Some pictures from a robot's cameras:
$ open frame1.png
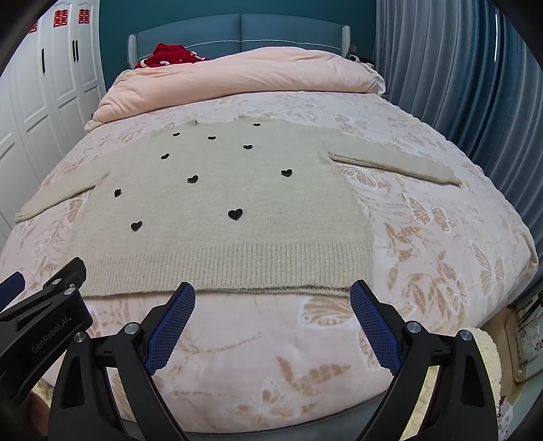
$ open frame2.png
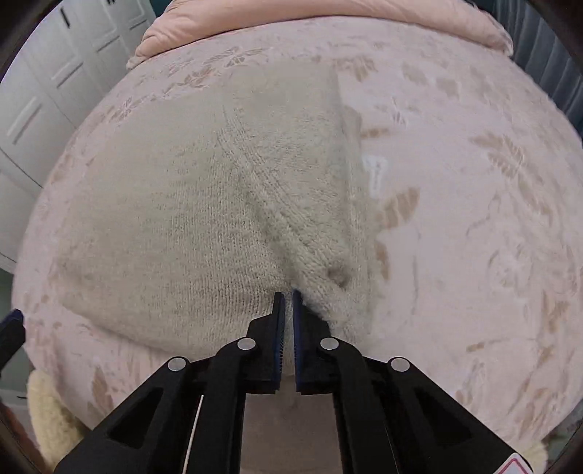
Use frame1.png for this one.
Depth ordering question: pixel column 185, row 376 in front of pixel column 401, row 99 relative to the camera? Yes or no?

yes

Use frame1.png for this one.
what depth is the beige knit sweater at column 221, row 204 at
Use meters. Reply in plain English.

0.301 m.

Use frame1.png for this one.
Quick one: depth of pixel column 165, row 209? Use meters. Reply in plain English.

Estimated at 0.292 m.

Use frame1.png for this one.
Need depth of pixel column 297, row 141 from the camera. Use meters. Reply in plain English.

It's about 0.461 m away.

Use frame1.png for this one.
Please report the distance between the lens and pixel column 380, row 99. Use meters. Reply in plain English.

Around 1.020 m.

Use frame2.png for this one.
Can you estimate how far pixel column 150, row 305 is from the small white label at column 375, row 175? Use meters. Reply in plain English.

Roughly 0.189 m.

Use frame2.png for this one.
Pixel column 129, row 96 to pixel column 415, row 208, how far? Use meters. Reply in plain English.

Just about 0.657 m.

